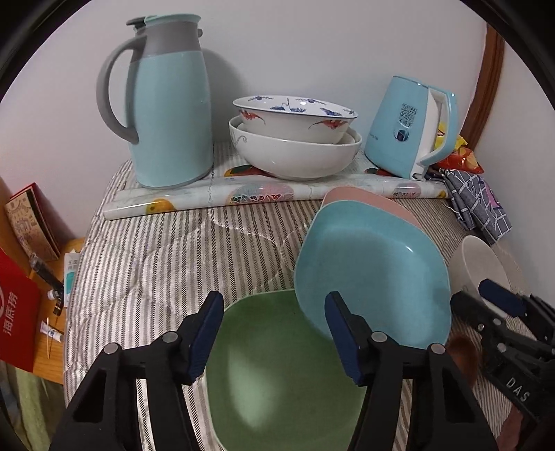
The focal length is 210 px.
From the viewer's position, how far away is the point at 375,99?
35.5 cm

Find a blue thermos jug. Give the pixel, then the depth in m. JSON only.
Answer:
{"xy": [165, 103], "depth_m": 0.183}

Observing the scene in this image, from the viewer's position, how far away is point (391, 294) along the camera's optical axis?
0.164 metres

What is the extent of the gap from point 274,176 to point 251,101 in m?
0.146

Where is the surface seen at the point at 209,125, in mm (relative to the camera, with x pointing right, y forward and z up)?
(-91, 258, 162)

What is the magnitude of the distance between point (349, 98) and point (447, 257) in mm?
354

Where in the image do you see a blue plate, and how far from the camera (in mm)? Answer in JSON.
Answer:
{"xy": [371, 274], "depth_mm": 174}

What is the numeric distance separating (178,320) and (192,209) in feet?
0.455

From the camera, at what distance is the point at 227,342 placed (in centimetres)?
14.8

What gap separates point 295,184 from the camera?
263 mm

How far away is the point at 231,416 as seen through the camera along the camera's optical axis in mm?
113

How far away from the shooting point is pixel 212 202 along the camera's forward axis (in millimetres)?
241

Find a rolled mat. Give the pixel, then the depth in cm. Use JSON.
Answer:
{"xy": [242, 195], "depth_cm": 24.5}

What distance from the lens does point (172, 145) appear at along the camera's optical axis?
0.224 m

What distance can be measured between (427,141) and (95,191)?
0.677 metres

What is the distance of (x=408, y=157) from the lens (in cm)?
31.3

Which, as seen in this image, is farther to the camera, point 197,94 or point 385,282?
point 197,94

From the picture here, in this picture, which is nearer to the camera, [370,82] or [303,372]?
[303,372]

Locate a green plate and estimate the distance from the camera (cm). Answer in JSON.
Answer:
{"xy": [278, 367], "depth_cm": 14.6}

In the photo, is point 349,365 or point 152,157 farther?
point 152,157

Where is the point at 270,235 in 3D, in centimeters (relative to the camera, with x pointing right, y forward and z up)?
(-0.5, 23.6, 0.6)

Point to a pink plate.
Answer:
(368, 201)

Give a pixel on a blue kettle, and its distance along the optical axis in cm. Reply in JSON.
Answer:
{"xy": [409, 128], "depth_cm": 28.3}
